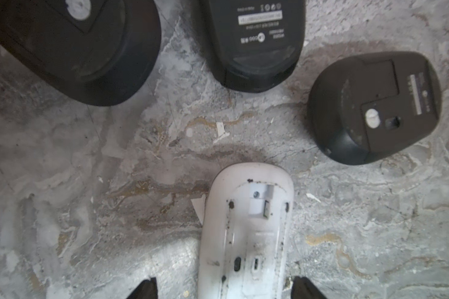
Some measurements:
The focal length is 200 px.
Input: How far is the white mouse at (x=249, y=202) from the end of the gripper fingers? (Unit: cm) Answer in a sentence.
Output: Measured at the fingertips, my distance to the white mouse is 4.0 cm.
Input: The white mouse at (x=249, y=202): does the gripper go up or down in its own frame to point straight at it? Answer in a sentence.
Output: In the gripper frame, the vertical direction toward the white mouse at (x=249, y=202) is up.
